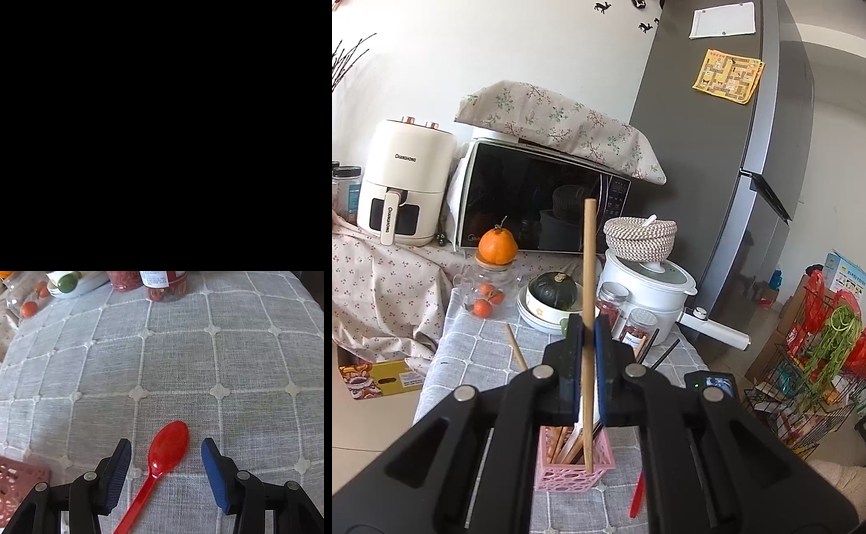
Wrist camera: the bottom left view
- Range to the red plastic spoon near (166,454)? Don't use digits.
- Thirteen centimetres
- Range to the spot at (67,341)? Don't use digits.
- Twenty-one centimetres
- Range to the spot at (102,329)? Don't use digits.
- Twenty centimetres
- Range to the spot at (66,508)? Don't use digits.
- Six centimetres
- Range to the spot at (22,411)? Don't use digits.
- Nineteen centimetres
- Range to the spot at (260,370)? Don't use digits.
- Fourteen centimetres
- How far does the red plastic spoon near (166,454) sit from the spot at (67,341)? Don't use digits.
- Twenty-one centimetres
